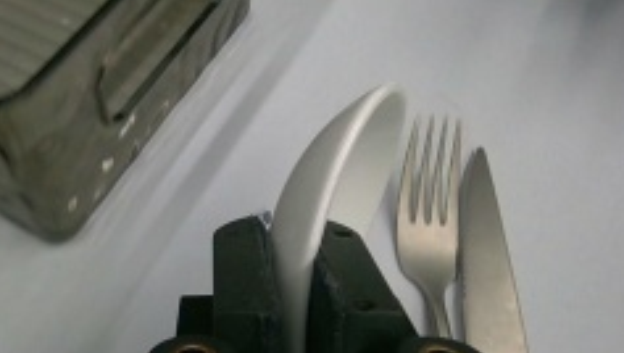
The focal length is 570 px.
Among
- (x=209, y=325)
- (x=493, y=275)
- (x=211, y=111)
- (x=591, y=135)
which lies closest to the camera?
(x=209, y=325)

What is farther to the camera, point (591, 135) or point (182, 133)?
point (591, 135)

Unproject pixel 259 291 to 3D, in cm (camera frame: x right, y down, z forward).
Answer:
(-0.8, 1.7, 8.4)

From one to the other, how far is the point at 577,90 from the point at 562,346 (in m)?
0.125

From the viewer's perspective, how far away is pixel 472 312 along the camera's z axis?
206 millimetres

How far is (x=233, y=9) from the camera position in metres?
0.254

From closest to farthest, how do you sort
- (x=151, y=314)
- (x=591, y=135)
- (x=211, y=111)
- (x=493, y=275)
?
1. (x=151, y=314)
2. (x=493, y=275)
3. (x=211, y=111)
4. (x=591, y=135)

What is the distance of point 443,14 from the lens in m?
0.297

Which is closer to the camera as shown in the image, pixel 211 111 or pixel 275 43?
pixel 211 111

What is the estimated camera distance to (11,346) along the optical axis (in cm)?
17.3

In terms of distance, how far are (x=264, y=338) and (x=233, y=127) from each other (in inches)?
6.62

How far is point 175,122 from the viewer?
23.5 cm

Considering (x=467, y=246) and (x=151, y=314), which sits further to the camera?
(x=467, y=246)

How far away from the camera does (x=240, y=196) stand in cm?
22.1

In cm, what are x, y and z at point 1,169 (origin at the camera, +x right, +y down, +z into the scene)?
(-9.4, -0.2, 16.3)

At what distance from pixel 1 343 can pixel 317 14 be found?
201 mm

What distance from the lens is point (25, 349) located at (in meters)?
0.174

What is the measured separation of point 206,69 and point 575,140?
16.1cm

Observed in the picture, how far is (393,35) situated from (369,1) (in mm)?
25

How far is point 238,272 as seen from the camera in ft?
0.292

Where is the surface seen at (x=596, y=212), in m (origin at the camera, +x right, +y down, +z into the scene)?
(0.111, 0.015, 0.243)

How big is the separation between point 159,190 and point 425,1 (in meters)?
0.168

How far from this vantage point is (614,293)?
0.223m
